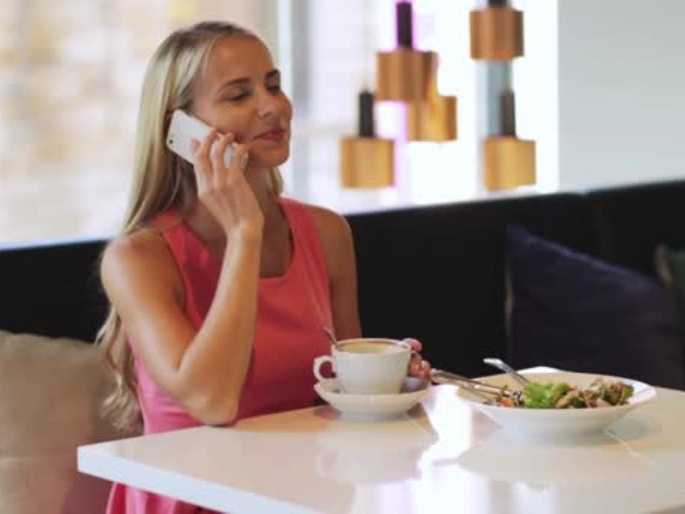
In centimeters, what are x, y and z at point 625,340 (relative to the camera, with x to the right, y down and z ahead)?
(64, 19, 353)

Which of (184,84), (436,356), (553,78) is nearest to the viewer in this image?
(184,84)

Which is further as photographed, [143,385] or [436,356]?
[436,356]

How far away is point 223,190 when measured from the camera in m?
2.29

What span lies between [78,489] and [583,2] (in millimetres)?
3431

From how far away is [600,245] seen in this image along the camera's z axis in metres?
3.88

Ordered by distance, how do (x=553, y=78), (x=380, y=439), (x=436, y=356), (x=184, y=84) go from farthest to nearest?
1. (x=553, y=78)
2. (x=436, y=356)
3. (x=184, y=84)
4. (x=380, y=439)

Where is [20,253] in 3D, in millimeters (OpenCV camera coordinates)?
(-562, -7, 2738)

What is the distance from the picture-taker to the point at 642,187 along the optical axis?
4018mm

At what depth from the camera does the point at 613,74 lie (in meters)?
5.46

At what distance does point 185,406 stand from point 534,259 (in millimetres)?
1541

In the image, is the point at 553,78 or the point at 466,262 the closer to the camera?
the point at 466,262

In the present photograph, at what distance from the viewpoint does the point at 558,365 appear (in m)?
3.48

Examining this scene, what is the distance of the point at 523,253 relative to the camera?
3.55m

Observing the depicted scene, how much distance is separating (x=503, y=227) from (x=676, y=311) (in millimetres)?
472

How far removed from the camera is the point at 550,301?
352 cm

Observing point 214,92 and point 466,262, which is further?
point 466,262

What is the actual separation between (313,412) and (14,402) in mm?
636

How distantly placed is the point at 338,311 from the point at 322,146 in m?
3.80

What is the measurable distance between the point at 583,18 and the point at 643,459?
148 inches

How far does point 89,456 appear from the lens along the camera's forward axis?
2.00 meters

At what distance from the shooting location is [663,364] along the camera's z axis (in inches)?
140

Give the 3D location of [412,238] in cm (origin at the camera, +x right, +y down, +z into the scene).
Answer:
(15, -4, 339)
